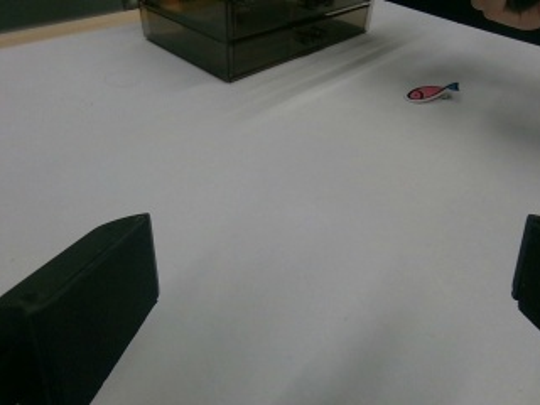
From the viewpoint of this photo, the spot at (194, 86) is 33 cm away.
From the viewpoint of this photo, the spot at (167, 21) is 35 cm away.
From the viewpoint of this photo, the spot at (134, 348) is 16 cm away.
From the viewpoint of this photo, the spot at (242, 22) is 31 cm away.
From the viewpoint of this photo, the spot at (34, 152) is 25 cm away.
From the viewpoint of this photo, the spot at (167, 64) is 35 cm away.
